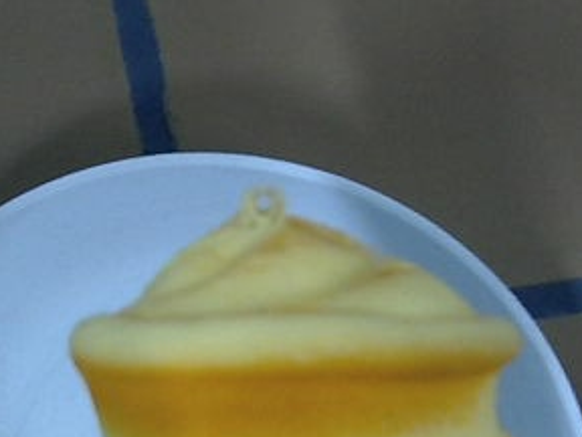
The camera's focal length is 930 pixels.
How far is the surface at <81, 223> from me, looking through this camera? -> 238 mm
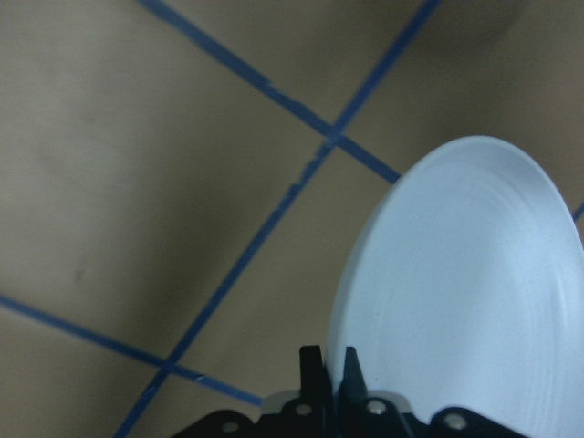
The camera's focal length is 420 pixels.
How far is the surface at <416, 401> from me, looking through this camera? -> 225 mm
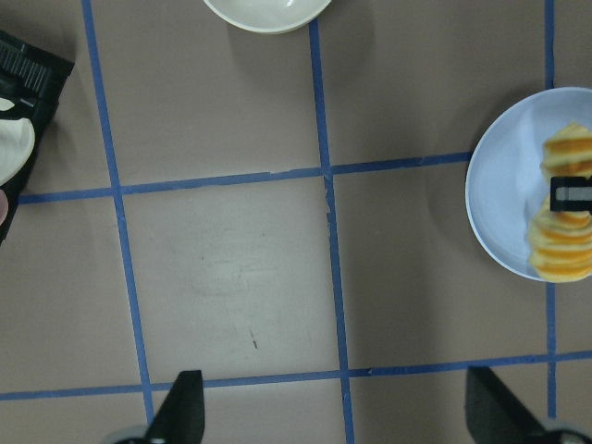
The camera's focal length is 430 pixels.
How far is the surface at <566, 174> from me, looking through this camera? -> 386 mm
